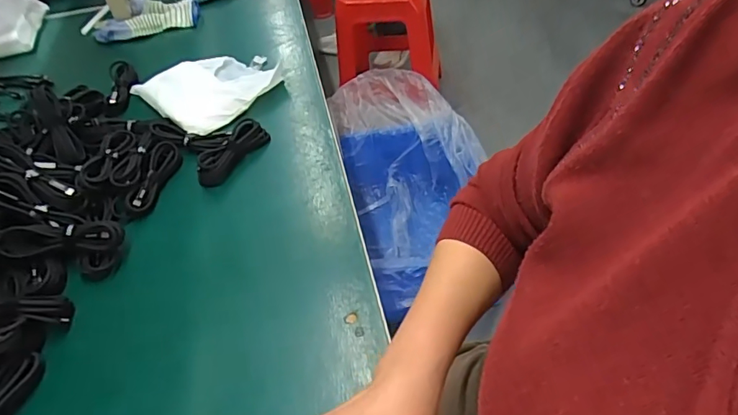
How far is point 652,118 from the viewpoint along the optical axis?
225mm

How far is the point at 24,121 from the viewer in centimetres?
65.7

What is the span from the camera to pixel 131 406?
425mm

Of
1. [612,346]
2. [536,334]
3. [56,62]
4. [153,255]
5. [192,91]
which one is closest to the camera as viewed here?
[612,346]

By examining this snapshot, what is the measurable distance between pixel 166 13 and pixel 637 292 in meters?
0.957

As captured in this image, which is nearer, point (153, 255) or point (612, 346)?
point (612, 346)

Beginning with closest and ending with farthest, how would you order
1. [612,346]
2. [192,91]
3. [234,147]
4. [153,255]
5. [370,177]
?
1. [612,346]
2. [153,255]
3. [234,147]
4. [192,91]
5. [370,177]

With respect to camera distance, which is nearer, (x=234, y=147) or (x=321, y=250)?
(x=321, y=250)

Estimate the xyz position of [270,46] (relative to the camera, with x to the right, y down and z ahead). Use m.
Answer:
(-0.173, -0.285, 0.860)

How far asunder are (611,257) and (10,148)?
24.27 inches

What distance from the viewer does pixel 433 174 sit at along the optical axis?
5.287ft

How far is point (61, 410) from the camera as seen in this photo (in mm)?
435

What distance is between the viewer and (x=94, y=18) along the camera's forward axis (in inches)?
37.37

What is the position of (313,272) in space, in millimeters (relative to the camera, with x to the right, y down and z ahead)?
(-56, 66, 498)

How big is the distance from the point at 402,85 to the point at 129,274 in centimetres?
120.3

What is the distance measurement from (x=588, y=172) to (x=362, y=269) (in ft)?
0.939

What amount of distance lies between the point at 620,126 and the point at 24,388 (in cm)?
50.0

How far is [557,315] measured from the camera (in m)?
0.238

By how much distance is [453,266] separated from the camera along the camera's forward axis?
399mm

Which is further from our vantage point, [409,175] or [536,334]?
[409,175]

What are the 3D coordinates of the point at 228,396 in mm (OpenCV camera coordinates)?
(-116, 156, 413)

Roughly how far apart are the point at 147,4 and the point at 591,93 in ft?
3.094

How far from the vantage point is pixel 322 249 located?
1.711 feet
